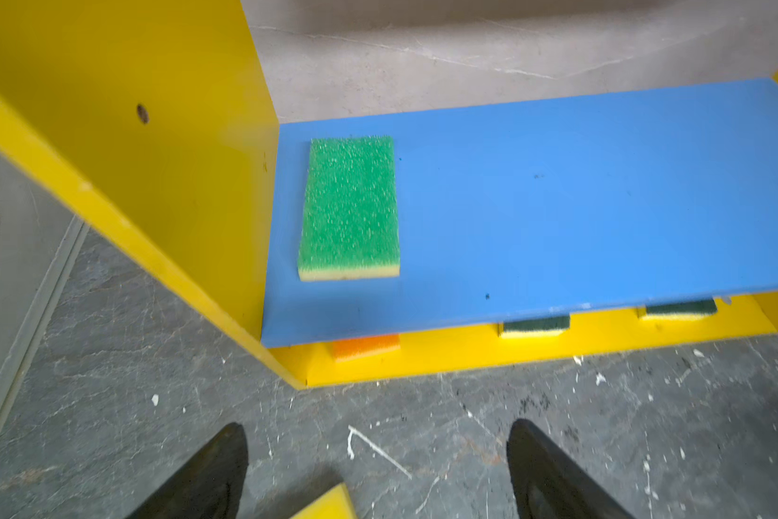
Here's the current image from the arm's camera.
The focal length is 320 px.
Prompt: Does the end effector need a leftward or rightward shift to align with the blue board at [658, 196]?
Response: Right

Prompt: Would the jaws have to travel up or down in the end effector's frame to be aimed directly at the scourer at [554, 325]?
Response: Down

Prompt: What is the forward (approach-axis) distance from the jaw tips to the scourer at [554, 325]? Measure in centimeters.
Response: Approximately 19.2cm

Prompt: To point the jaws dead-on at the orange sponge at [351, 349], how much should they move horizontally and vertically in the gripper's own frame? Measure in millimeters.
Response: 23mm to the left, then 122mm down

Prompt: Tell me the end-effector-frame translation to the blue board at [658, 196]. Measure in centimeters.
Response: 22.3cm to the right, then 2.1cm up, then 17.8cm forward

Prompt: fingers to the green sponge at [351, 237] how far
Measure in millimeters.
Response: Approximately 137mm

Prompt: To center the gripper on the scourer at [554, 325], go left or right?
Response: Right

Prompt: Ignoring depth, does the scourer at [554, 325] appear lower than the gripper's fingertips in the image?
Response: No

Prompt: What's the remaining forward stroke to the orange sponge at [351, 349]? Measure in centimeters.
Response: Approximately 18.1cm

